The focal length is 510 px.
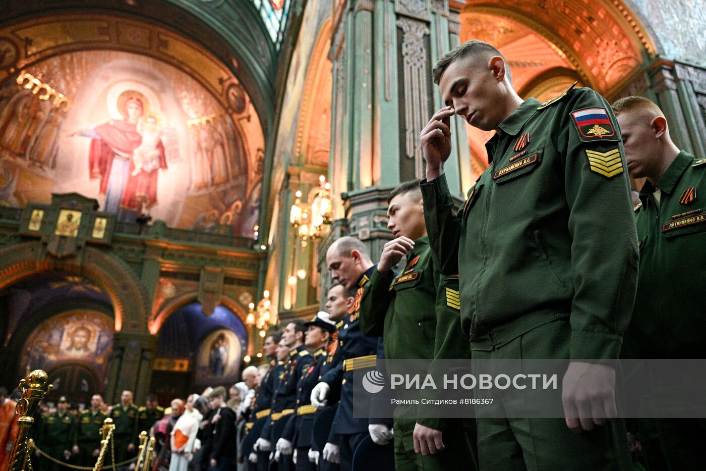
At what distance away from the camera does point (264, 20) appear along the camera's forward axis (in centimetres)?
1869

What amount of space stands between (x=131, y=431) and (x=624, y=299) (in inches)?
473

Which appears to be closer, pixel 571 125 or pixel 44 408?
pixel 571 125

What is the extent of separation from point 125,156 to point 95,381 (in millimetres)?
8846

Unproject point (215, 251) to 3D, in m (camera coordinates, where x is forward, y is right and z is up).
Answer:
(18.09, -4.83, -0.55)

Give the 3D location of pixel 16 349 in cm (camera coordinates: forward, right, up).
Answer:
(1956, -1277, -433)

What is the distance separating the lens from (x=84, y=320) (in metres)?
20.8

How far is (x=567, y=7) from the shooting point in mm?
8789

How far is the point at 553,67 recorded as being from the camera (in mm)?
11844

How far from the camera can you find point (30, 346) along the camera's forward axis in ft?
65.0

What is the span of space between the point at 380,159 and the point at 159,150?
17.1 metres

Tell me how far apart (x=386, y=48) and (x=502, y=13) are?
12.0 ft

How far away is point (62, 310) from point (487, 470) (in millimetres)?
22905

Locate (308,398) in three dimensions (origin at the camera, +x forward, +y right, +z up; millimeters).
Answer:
(3641, -312, -1152)

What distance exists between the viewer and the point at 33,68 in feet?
62.5

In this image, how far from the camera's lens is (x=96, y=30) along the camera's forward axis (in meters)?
19.5

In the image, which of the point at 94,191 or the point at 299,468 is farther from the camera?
the point at 94,191

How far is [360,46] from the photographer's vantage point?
6789mm

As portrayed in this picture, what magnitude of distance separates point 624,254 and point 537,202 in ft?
0.88

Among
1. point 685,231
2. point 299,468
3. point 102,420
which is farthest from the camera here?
point 102,420

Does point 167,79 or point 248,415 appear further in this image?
point 167,79

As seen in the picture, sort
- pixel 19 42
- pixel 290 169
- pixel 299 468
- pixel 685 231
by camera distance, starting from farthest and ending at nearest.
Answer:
pixel 19 42 → pixel 290 169 → pixel 299 468 → pixel 685 231

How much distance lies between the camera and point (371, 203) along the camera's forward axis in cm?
585
